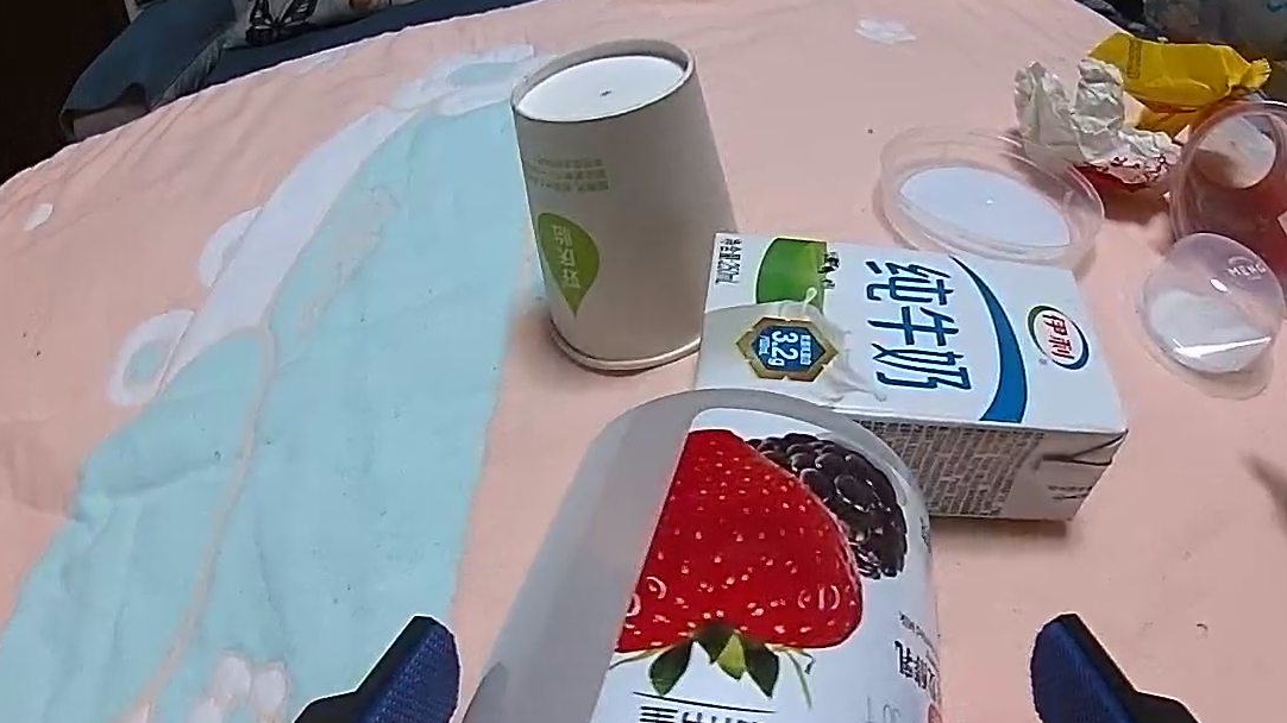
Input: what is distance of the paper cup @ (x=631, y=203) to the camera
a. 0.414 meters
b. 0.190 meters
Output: b
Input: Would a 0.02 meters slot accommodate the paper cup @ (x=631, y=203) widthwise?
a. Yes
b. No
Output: b
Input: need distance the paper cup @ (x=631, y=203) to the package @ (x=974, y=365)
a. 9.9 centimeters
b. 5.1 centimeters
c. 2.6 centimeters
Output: a
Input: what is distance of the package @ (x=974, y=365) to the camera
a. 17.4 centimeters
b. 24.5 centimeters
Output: a
